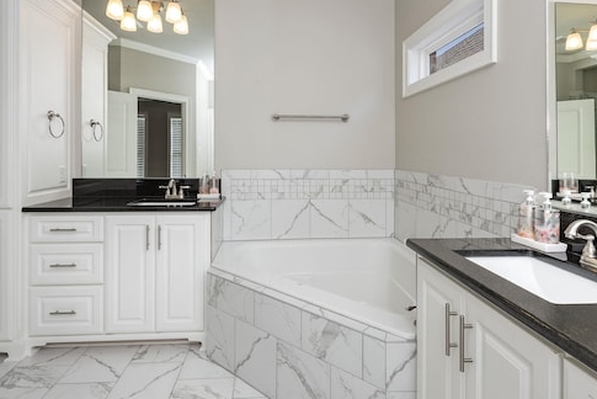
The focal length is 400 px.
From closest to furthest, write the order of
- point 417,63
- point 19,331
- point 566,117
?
point 566,117
point 19,331
point 417,63

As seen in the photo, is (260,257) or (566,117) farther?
(260,257)

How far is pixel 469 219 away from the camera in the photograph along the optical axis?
2076 mm

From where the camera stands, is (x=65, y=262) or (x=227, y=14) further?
(x=227, y=14)

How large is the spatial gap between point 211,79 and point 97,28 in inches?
35.2

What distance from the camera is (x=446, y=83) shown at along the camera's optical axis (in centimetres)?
226

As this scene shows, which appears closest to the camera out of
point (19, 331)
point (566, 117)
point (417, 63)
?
point (566, 117)

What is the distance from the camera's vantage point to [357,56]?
308cm

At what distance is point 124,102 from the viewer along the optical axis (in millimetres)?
2943

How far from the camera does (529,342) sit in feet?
2.83

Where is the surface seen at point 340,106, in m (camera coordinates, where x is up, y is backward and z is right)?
(0.74, -3.09, 0.33)

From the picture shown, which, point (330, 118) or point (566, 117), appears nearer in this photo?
point (566, 117)

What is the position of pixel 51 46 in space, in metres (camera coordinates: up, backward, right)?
(1.01, -2.57, -1.63)

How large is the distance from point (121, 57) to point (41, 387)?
2181mm

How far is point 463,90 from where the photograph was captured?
2087 mm

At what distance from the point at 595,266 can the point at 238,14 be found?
109 inches

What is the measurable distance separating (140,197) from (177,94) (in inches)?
32.5

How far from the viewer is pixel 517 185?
1.70 metres

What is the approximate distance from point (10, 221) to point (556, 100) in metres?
2.81

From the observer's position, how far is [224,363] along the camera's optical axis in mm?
2318

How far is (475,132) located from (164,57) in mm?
2266

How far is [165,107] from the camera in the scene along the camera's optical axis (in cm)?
297

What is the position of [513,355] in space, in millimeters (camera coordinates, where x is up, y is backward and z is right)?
(-357, -926, 497)
